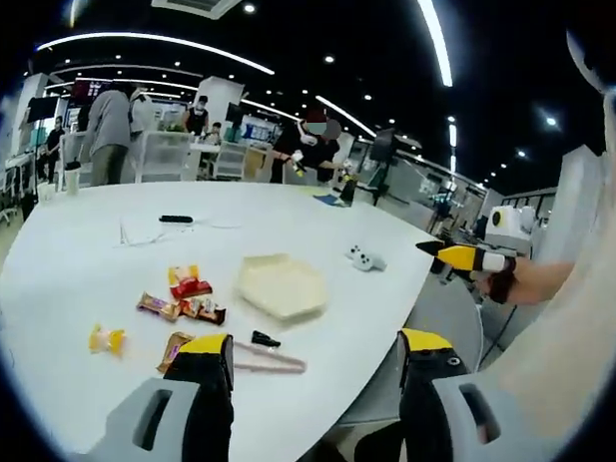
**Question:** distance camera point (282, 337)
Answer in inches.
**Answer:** It's about 13.4 in away.

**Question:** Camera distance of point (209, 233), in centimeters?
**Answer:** Looks like 59.2 cm.

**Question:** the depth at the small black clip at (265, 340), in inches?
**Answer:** The small black clip at (265, 340) sits about 12.5 in away.

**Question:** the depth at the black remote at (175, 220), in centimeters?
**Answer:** It's about 57.9 cm away.

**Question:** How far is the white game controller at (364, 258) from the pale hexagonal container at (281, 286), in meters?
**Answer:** Just about 0.321 m.

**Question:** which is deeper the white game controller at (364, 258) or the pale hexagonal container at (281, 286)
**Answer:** The white game controller, it's more distant.

